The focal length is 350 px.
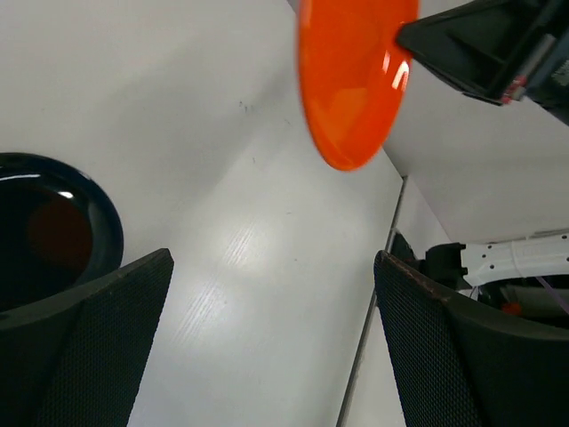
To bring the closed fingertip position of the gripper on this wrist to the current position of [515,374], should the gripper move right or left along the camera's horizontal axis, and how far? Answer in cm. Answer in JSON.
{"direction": "right", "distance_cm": 4.4}

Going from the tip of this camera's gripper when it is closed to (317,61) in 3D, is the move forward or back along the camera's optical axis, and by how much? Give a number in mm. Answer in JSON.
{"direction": "forward", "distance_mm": 22}

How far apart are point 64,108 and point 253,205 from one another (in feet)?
0.81

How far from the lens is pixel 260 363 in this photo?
0.43 metres

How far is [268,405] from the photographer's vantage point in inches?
16.83

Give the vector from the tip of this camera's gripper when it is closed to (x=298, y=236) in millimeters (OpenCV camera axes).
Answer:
(27, 13, 390)

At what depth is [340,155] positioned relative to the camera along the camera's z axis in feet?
0.65

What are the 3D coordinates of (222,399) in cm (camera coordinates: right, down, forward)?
(-6.9, 20.4, 38.7)

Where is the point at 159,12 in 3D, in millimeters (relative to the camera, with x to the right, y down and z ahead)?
(-162, -263, 447)

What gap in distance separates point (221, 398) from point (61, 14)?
1.451ft

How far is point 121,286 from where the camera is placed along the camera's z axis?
0.342ft

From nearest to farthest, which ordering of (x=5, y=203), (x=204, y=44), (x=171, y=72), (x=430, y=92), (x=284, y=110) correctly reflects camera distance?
(x=5, y=203) < (x=171, y=72) < (x=204, y=44) < (x=284, y=110) < (x=430, y=92)

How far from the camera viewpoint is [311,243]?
0.56 m

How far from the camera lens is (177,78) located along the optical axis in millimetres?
444

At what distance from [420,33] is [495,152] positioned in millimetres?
639

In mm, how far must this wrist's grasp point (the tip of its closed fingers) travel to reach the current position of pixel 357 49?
147

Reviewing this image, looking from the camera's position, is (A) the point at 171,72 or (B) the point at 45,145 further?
(A) the point at 171,72

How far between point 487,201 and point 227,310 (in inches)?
29.12

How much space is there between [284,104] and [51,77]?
1.129 ft

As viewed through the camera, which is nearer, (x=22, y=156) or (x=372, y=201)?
(x=22, y=156)

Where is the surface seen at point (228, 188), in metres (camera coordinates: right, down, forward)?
(-0.075, -0.038, 0.463)

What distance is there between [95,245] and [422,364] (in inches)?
12.29

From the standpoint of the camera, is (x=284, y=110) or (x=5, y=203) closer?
(x=5, y=203)

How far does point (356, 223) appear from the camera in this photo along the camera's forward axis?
0.66m

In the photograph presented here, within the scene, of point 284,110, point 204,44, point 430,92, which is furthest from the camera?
point 430,92

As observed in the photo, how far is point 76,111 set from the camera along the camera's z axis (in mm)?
345

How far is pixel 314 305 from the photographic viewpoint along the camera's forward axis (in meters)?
0.53
